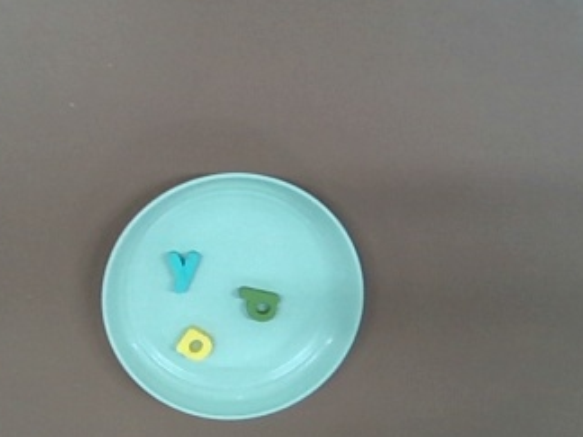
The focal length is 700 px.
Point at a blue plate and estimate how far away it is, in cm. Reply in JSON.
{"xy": [225, 353], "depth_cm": 56.1}
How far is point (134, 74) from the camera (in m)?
0.506
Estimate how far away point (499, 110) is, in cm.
52.9
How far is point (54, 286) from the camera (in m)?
0.543
